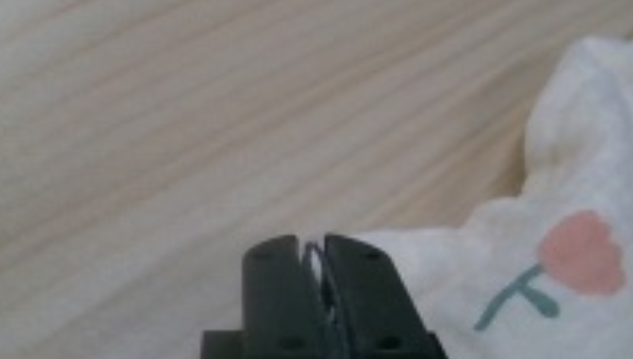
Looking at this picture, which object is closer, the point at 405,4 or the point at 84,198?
the point at 84,198

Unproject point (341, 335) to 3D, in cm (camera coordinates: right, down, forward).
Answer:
(0.3, 1.9, 8.3)

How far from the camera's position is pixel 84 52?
0.455 ft

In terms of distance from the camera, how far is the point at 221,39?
0.499 feet

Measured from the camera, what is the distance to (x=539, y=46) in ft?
0.60

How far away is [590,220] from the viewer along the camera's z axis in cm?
12.5

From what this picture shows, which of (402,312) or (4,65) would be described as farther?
(4,65)

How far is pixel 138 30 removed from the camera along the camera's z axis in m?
0.15

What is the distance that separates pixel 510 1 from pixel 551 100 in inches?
1.65

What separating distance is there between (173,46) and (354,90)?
4.0 cm

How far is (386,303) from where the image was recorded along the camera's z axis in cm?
8.3

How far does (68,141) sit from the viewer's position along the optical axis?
0.12m

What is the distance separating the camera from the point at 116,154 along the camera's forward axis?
4.95 inches

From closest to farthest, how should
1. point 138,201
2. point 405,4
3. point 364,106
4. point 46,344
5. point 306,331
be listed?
1. point 306,331
2. point 46,344
3. point 138,201
4. point 364,106
5. point 405,4

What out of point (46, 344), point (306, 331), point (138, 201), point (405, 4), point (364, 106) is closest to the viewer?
point (306, 331)

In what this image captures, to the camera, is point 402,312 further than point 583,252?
No

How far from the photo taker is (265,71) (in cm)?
15.0

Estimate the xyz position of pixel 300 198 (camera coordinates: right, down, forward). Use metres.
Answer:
(-0.003, 0.004, 0.132)

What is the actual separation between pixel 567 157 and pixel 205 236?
0.08 m

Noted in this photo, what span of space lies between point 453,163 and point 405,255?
4.3 centimetres

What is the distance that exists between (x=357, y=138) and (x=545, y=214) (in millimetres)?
40

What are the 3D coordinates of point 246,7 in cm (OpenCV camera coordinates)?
(-1.6, -3.9, 16.1)

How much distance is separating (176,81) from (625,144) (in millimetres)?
93
